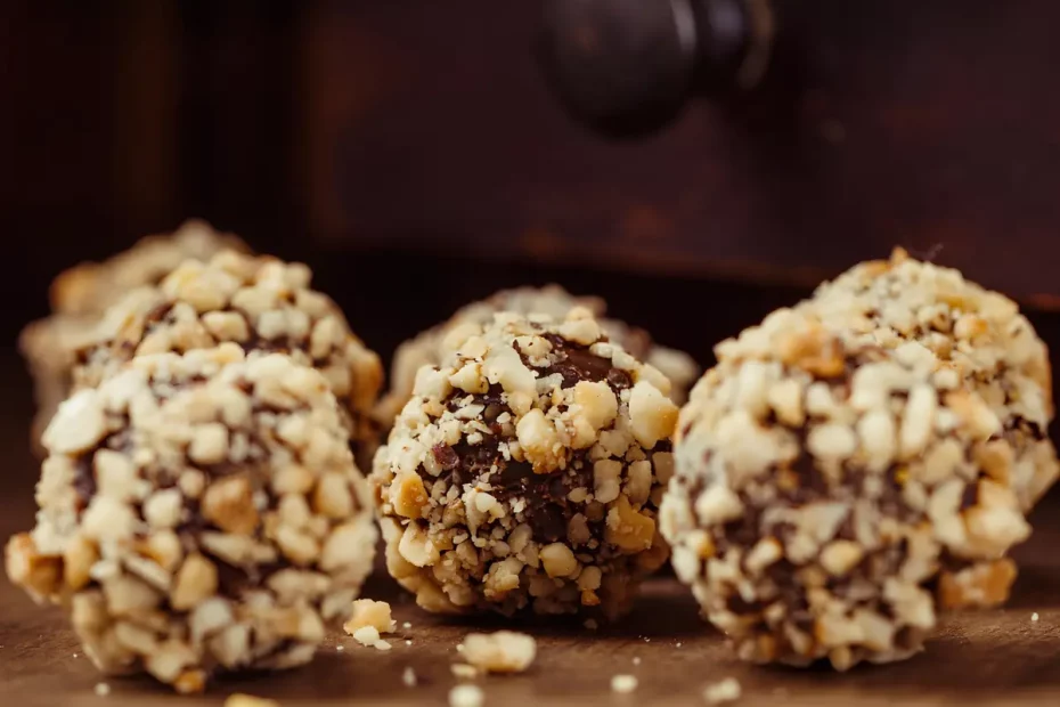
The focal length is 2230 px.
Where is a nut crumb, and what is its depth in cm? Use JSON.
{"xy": [500, 651], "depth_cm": 19.9}
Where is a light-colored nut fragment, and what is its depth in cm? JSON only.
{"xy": [977, 585], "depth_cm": 19.3}
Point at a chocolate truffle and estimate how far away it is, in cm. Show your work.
Pixel: (838, 495)
Endpoints: (681, 420), (1012, 577)
Span in pixels = √((1012 − 681)² + (577 − 420)²) = 366 px
True span ≈ 3.1 cm
Depth = focal length × true span ÷ span in pixels = 2230 × 3.1 ÷ 366 = 18.9 cm
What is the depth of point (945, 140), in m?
0.264
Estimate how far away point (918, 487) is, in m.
0.190
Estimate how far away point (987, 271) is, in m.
0.261
